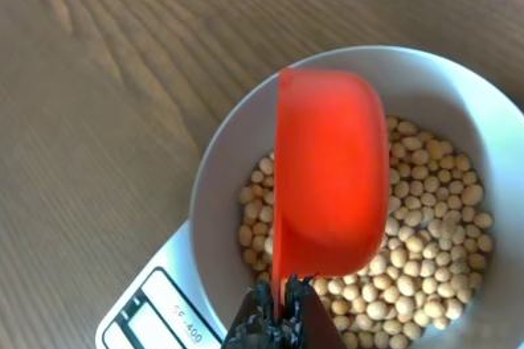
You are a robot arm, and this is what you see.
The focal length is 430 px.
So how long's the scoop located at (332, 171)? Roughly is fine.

55 millimetres

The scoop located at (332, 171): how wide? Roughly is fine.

29 millimetres

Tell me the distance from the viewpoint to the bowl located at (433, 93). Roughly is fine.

156 millimetres

